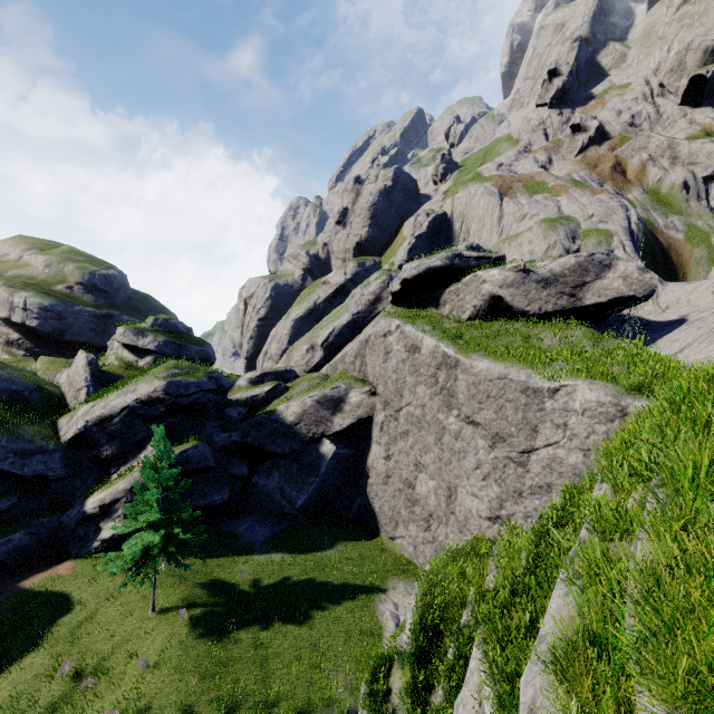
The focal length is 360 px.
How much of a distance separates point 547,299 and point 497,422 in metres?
12.2

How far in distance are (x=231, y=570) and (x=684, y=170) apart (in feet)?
229

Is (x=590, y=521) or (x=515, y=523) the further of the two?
(x=515, y=523)

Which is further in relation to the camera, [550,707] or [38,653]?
[38,653]

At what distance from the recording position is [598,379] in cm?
1644

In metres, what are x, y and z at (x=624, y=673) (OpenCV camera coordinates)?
(3.65, 4.33, 4.88)

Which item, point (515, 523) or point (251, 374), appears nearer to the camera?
point (515, 523)

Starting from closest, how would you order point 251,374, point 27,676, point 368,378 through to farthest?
point 27,676
point 368,378
point 251,374

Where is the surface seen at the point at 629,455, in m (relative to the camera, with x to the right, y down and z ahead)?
(6.78, 2.45, 8.88)

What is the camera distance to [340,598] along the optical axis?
22234 millimetres

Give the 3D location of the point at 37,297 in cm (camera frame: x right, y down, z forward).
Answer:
(-3934, -735, 4394)

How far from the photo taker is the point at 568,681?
16.9 ft

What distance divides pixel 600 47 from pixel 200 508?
11162 cm

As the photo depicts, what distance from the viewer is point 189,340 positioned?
37.3m

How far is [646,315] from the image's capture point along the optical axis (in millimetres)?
32000

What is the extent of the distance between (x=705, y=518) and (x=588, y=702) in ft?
9.53

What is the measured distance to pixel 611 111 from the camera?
61.5 m

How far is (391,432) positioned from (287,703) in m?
17.0

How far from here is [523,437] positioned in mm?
18359

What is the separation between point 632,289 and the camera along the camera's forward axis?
2669cm

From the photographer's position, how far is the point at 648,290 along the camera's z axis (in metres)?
26.7

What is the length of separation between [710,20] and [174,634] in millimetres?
105342

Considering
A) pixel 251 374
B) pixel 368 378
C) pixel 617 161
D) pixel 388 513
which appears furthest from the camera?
pixel 617 161
